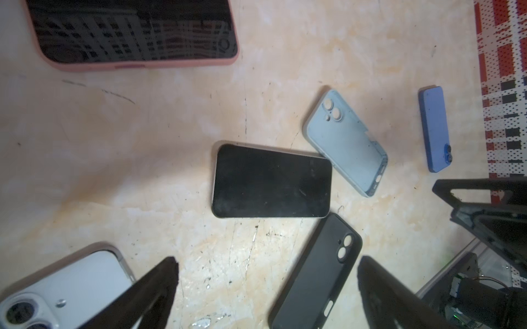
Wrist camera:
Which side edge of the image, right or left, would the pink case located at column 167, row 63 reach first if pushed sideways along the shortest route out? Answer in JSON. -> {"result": "left"}
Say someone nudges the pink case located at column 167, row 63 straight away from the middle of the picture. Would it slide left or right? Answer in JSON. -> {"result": "left"}
